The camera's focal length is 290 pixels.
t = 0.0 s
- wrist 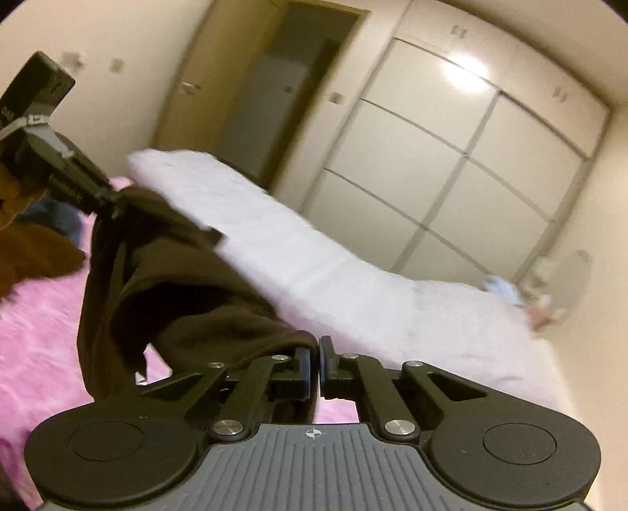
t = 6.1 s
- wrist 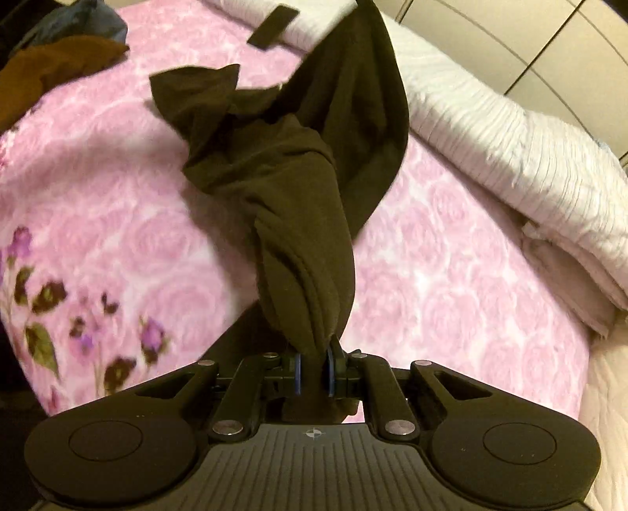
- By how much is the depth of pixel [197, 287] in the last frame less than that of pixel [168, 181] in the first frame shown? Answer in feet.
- 2.7 feet
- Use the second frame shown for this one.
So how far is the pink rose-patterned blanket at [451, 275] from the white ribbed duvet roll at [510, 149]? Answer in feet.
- 1.1 feet
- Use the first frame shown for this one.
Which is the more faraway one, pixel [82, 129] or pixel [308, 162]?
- Pixel [308, 162]
